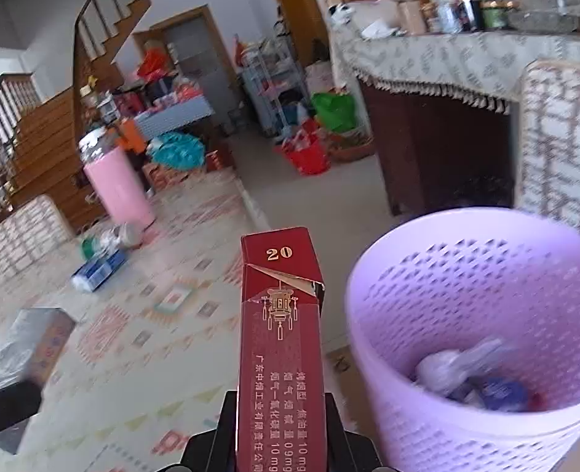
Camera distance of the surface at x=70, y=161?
331.3 cm
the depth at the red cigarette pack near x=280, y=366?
9.5 cm
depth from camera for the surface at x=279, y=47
367.4 cm
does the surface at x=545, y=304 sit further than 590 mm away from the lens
No
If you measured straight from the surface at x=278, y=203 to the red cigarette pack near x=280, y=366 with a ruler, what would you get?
243.7 cm
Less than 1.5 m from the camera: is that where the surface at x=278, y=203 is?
No
